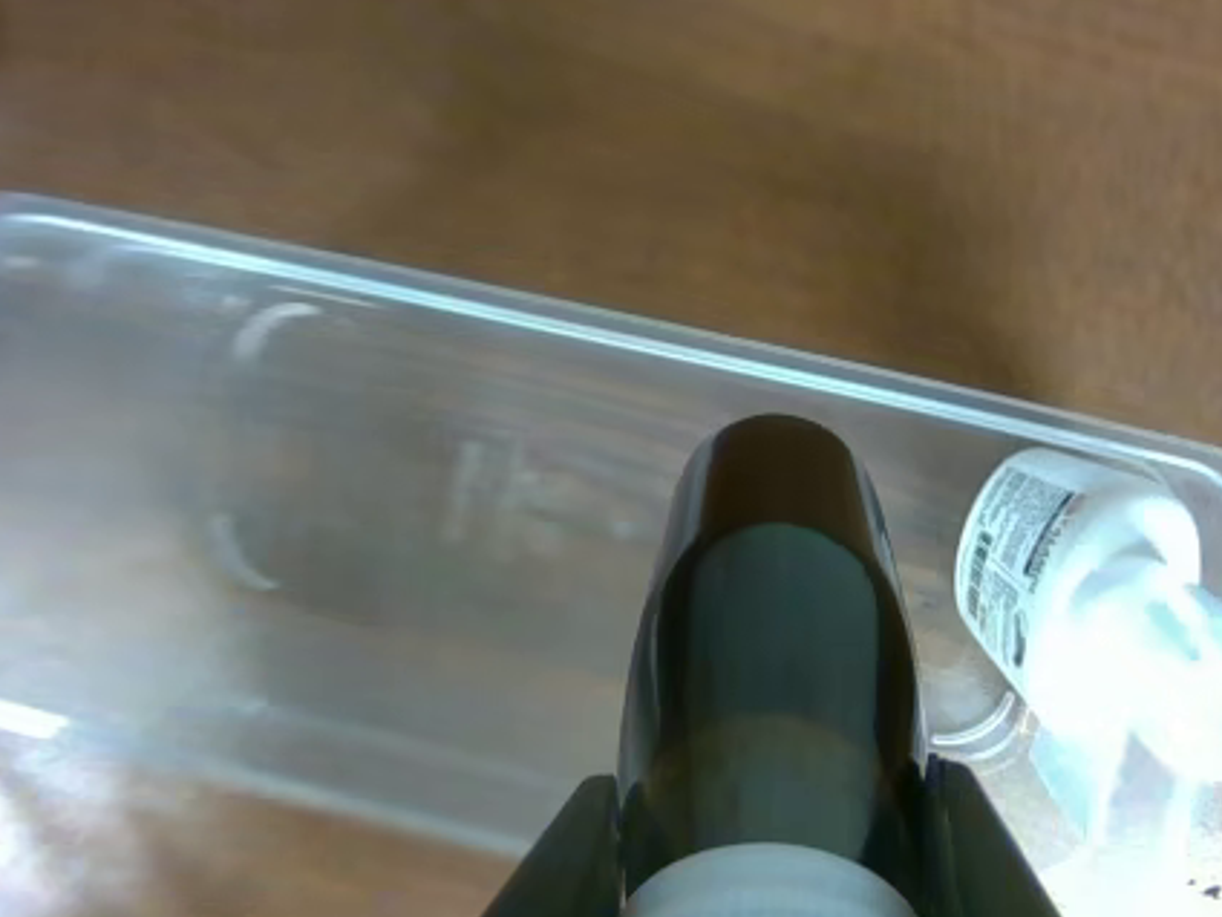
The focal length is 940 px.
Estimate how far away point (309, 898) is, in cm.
34.7
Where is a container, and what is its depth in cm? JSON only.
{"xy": [304, 462], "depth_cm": 32.6}
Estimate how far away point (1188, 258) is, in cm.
29.6
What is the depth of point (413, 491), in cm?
32.4
